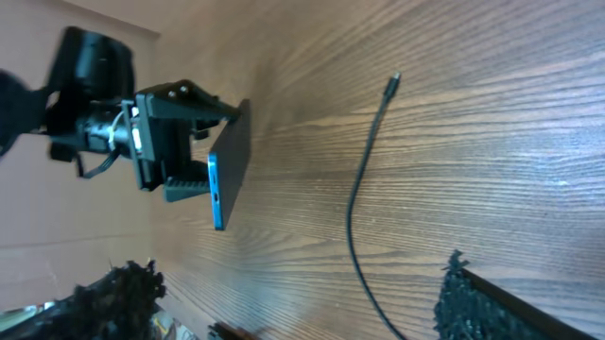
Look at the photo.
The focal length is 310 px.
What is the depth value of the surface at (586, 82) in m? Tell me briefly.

About 0.224m from the camera.

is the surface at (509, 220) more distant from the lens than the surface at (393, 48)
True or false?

False.

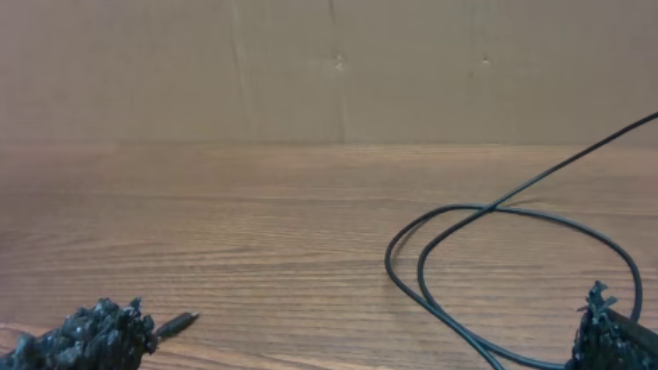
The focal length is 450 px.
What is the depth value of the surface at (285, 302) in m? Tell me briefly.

About 0.378m from the camera.

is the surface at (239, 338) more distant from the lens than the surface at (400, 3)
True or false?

False.

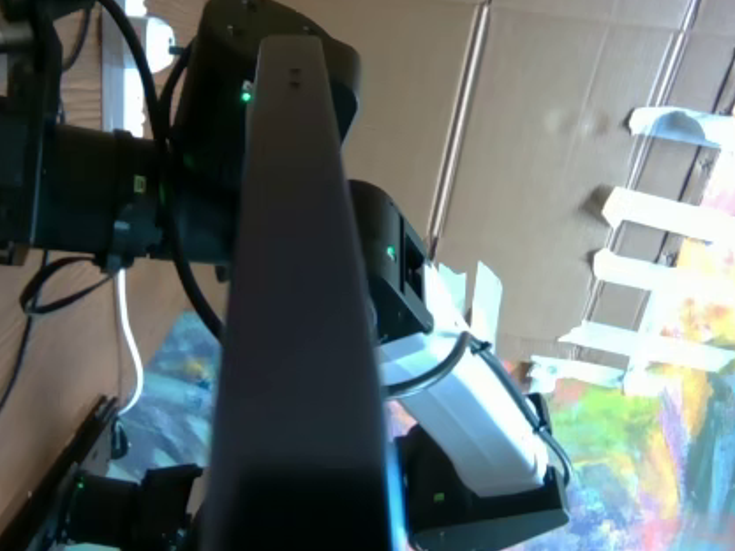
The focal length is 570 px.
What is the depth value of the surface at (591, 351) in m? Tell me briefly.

About 1.116m from the camera.

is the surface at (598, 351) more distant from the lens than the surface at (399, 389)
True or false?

True.

